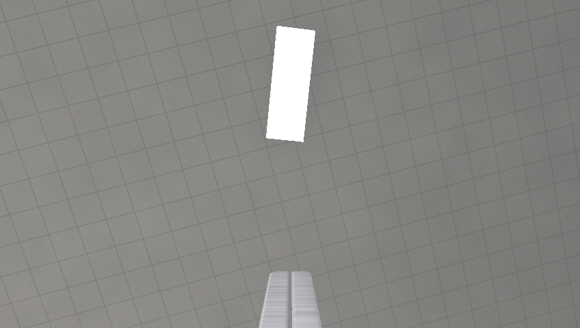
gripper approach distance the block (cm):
18.2
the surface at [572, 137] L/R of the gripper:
right
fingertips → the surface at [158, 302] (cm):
23.4
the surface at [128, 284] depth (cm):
30.1
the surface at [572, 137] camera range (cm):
31.3
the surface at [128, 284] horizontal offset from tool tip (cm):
14.5 left
